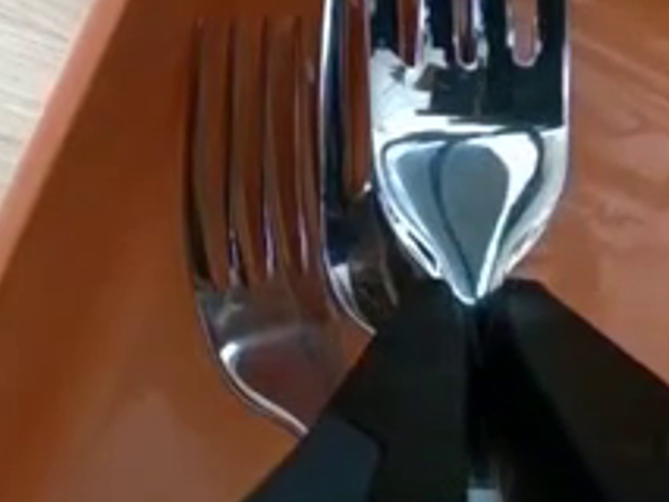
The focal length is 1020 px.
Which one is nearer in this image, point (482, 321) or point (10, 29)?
point (482, 321)

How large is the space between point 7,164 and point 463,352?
0.087m

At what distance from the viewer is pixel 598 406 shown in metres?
0.077

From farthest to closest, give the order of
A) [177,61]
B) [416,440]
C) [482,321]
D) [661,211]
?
[661,211], [177,61], [482,321], [416,440]

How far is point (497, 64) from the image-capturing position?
110mm

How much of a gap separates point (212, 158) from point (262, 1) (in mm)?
22

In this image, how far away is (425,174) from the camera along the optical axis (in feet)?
0.357

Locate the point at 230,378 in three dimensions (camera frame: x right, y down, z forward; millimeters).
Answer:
(-15, 18, 147)

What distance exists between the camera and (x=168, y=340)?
0.153 meters

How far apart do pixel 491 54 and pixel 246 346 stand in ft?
0.178

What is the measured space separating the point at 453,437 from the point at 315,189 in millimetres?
62

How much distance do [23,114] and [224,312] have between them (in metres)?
0.043

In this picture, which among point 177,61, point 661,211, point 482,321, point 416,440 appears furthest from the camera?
point 661,211

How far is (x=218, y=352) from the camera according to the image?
0.473 feet

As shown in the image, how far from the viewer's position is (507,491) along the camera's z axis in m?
0.090

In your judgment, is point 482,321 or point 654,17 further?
point 654,17

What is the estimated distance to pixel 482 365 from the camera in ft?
0.301

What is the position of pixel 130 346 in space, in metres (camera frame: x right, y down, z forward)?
(-0.030, 0.014, 0.153)

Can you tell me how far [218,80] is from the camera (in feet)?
0.445

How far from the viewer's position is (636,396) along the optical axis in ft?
0.260

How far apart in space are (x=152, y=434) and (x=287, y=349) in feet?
0.101

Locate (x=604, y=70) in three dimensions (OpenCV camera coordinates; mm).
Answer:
(42, -28, 153)

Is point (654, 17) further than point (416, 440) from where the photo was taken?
Yes
